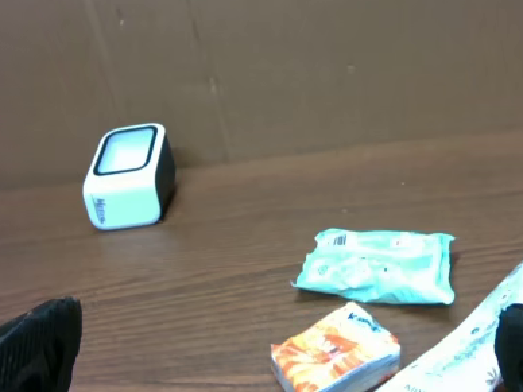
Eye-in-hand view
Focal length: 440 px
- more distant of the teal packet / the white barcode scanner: white barcode scanner
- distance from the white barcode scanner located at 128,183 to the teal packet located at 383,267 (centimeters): 31.8
